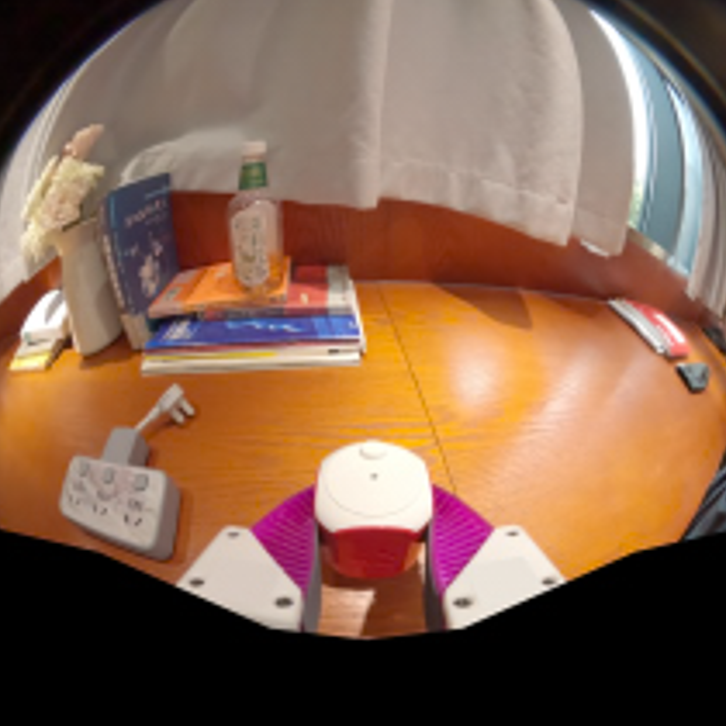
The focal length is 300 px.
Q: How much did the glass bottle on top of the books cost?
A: I can't tell the bottle's price from the photo.
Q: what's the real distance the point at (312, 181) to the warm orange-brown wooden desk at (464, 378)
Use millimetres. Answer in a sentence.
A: Taking depth into account, the point at (312, 181) and the warm orange-brown wooden desk at (464, 378) are 310 mm apart.
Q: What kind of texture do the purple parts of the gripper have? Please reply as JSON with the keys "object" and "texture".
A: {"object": "purple gripper parts", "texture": "ridged"}
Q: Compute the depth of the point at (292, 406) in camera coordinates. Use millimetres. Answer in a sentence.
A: The point at (292, 406) sits 300 mm from the camera.
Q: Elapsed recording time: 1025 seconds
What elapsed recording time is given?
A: 1025 seconds
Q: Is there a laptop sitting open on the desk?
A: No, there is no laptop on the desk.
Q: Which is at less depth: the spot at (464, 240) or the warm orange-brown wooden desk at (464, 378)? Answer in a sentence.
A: Checking the spot at (464, 240) against the warm orange-brown wooden desk at (464, 378), the one with less depth is the warm orange-brown wooden desk.
